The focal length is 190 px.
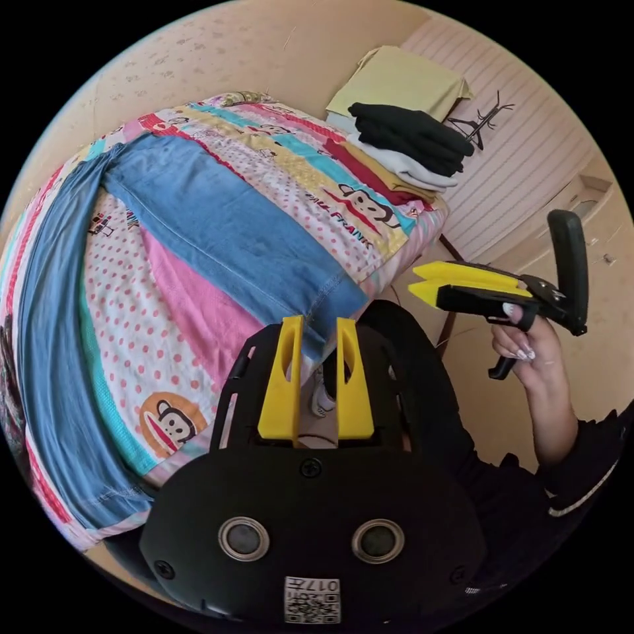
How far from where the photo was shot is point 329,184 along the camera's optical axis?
0.375 meters

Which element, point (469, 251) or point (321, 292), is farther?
point (469, 251)

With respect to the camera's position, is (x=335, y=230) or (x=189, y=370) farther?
(x=335, y=230)

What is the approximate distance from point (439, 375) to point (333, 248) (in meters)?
0.289

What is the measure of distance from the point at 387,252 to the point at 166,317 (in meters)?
0.364

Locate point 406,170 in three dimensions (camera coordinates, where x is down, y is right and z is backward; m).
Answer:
(-0.391, 0.222, -0.348)

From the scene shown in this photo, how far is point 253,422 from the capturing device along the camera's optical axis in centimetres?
6.3

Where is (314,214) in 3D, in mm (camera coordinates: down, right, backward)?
(-189, -8, -292)

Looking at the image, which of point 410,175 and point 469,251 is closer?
point 410,175

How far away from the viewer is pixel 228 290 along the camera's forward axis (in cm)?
19.7

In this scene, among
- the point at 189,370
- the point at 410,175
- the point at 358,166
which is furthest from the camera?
the point at 358,166

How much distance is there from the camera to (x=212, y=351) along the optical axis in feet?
0.549

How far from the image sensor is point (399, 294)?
1321mm

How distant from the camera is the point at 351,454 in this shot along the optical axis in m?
0.049

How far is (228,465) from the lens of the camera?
0.144 feet

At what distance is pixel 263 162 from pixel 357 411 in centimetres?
50.7

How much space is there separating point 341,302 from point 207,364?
16.6 centimetres

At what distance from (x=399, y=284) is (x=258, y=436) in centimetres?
147.6

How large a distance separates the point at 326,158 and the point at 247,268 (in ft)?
1.664

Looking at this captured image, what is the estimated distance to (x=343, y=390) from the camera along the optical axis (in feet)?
0.250

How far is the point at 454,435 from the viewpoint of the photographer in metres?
0.232

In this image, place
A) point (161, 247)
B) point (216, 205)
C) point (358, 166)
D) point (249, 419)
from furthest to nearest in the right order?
point (358, 166)
point (216, 205)
point (161, 247)
point (249, 419)

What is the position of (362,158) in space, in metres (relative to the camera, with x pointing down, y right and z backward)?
(-0.523, 0.137, -0.439)
